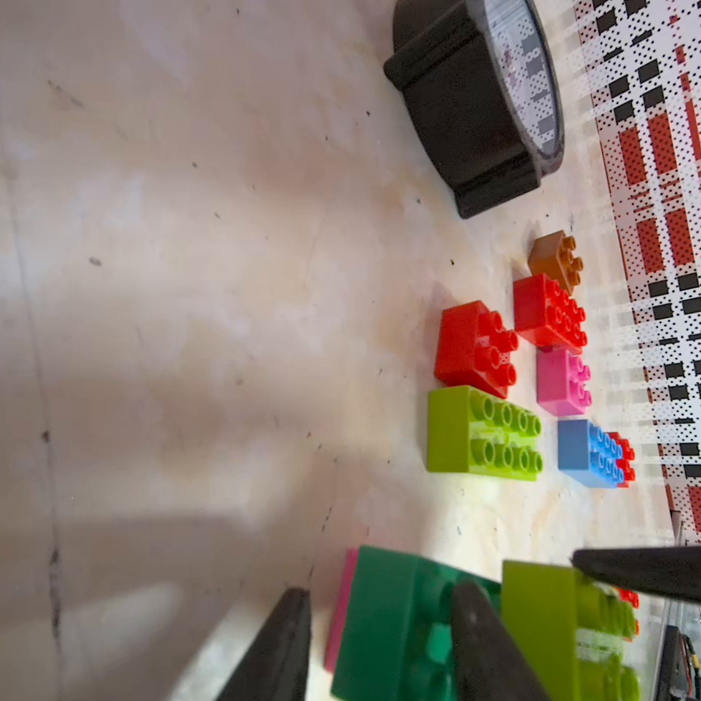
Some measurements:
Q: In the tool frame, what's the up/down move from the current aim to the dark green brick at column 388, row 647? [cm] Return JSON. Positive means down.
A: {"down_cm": 0.4}
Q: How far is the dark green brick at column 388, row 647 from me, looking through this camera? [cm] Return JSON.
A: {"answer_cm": 9.2}
